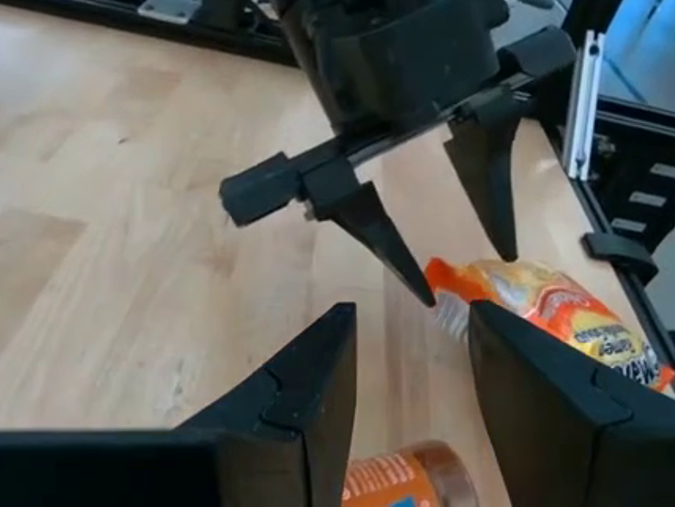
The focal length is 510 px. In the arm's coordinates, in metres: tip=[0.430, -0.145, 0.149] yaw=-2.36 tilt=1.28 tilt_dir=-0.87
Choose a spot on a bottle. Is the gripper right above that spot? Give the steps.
Bottle: pixel (398, 484)
Spot straight below the gripper: below the picture
Offset right in the picture ≈ 0.030 m
Offset up in the picture ≈ 0.018 m
Picture right, in the arm's axes = (cos(yaw), sin(yaw)) = (cos(-2.36), sin(-2.36)) = (-0.710, -0.704)
Picture up, in the arm's axes = (-sin(yaw), cos(yaw)) = (0.704, -0.710)
Move = offset right × picture right + offset up × picture up = 0.030 × (-0.710, -0.704) + 0.018 × (0.704, -0.710) = (-0.009, -0.034) m
New position = tip + move = (0.430, -0.145) + (-0.009, -0.034) = (0.421, -0.179) m
Distance to move = √((-0.009)² + (-0.034)²) = 0.035 m
Lined up (within 0.02 m)? 0.035 ≥ 0.02, so no
